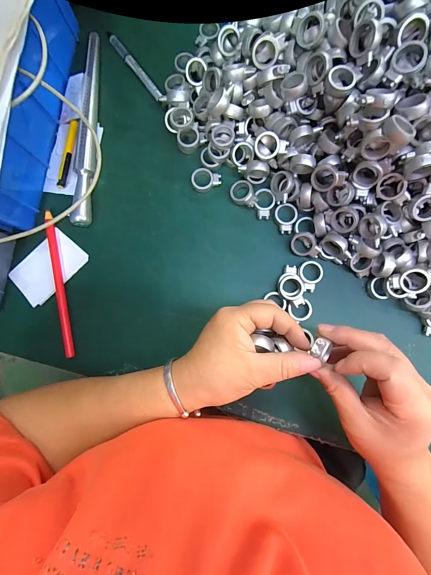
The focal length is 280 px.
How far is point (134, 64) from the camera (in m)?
0.332
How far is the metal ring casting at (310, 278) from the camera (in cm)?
30.5
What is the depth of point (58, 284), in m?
0.311
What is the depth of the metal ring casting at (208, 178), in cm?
32.2
